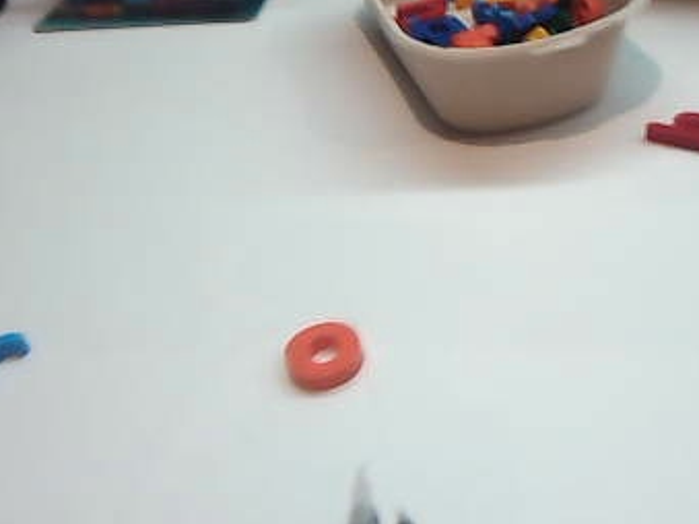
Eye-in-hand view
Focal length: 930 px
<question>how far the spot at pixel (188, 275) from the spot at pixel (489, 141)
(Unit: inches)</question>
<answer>Best guess: 5.3 in.</answer>
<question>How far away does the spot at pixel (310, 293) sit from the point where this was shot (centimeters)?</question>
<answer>Looks like 33.5 cm.</answer>
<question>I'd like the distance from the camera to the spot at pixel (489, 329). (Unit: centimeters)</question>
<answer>It's about 30.6 cm away.</answer>
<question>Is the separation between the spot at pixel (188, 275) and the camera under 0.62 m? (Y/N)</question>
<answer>Y</answer>
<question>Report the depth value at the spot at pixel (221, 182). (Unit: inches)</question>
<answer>Estimated at 15.8 in.</answer>
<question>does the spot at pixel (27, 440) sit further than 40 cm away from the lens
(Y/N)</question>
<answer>N</answer>
